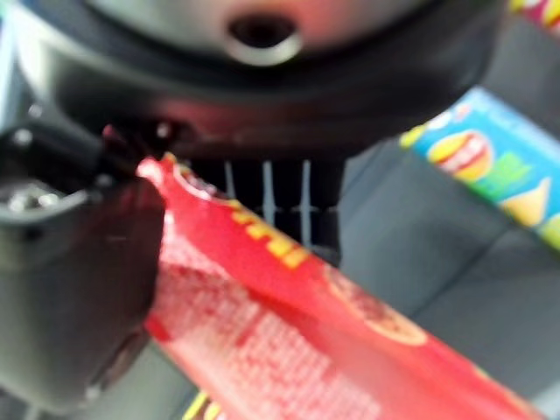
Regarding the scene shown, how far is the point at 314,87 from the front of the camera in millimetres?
48

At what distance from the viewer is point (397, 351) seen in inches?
3.02

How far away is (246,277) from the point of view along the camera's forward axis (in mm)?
82

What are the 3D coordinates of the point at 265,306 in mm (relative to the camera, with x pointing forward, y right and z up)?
(79, -4, -26)

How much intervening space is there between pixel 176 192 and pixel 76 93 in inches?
2.08

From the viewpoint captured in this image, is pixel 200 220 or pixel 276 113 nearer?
pixel 276 113

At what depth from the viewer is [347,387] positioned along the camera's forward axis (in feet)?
0.233

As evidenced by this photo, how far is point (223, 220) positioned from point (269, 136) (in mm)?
41

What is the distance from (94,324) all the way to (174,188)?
53mm

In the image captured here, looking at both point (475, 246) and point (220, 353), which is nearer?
point (220, 353)

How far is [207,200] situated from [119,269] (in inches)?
1.60

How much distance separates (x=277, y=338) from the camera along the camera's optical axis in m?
0.076

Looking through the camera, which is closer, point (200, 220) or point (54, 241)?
point (54, 241)

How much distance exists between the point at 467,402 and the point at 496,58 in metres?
0.392

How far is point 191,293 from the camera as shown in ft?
0.276

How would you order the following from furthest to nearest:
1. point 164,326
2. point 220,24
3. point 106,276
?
point 164,326, point 106,276, point 220,24

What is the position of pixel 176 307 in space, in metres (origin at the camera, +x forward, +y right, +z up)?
(0.085, -0.033, -0.028)

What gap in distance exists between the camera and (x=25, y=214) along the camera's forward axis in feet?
0.155

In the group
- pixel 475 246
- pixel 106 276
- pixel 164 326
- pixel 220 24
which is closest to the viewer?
pixel 220 24

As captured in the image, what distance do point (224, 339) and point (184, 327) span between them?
1.4 centimetres

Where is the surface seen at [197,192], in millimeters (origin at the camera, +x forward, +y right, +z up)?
(101, -31, 11)

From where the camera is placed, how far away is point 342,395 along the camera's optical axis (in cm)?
7.0

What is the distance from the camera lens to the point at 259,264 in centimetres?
8.4
